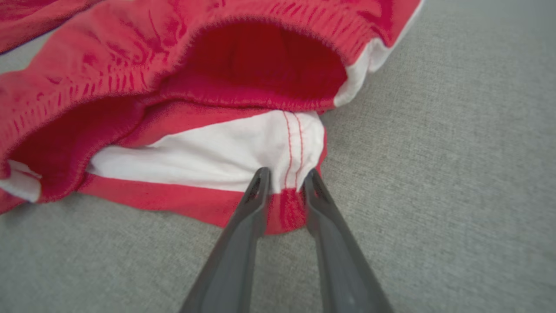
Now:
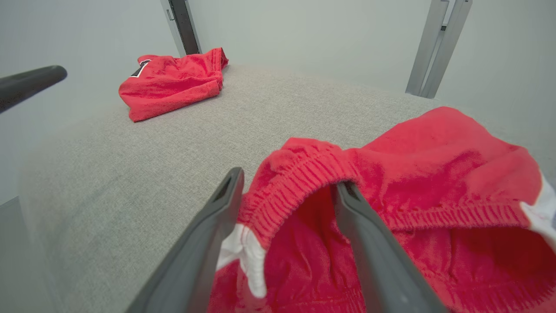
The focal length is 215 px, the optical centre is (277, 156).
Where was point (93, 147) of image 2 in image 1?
out of view
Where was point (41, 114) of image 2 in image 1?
out of view
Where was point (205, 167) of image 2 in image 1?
hidden
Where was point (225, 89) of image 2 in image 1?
out of view
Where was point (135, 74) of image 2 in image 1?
out of view
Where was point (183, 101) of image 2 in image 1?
[50, 16]
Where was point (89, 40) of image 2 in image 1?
out of view
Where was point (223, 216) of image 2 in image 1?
on the gripper
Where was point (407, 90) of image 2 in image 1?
out of view
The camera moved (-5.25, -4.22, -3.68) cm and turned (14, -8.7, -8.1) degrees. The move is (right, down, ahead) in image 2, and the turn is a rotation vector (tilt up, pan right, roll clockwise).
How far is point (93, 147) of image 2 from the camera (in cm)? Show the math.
Match in image 1: out of view, so can't triangulate
Depth ≈ 30.2 cm
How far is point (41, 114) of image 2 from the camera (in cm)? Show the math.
Match in image 1: out of view, so can't triangulate
Depth ≈ 61.6 cm
